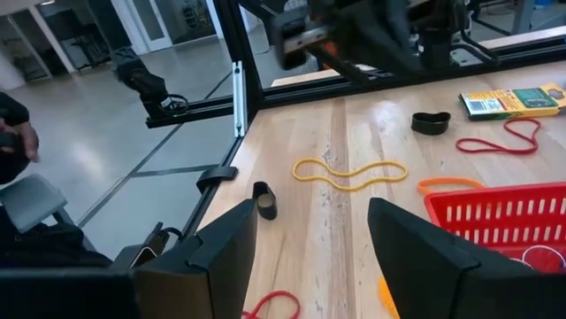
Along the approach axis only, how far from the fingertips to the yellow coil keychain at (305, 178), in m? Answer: 0.251 metres
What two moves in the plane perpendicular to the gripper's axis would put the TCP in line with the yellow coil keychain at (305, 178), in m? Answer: 0.017 metres right / 0.099 metres down
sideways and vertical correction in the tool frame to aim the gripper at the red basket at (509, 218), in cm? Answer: 16.8 centimetres right / 6.6 centimetres down
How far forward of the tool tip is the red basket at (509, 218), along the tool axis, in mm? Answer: 99 millimetres
